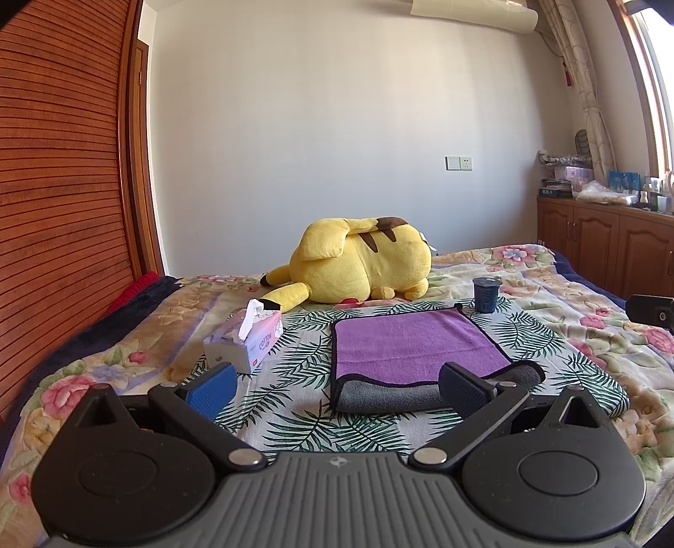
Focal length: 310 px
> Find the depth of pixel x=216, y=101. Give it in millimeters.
1527 millimeters
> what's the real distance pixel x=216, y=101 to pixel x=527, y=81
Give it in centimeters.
201.3 centimeters
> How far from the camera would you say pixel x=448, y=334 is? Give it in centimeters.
54.9 centimeters
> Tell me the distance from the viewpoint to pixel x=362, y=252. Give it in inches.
31.8 inches
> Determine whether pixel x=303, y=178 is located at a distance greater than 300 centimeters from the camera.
No
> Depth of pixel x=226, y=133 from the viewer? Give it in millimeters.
1595 millimeters
